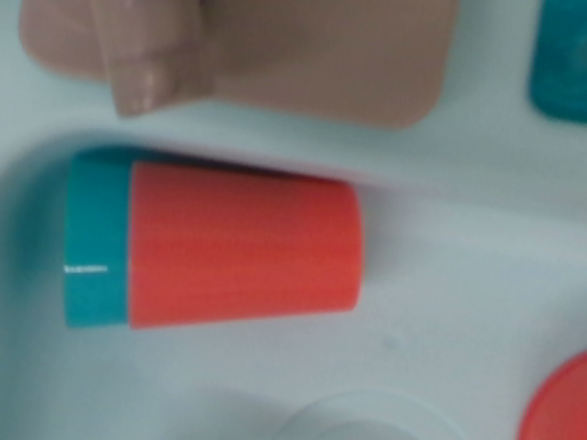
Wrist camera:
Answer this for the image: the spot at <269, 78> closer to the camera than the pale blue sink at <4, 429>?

Yes

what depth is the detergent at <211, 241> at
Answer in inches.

10.4 in

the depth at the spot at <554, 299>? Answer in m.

0.301 m

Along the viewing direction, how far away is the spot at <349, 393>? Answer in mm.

302 mm

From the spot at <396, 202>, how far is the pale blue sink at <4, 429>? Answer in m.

0.114 m

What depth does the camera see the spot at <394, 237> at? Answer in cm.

29.9 cm

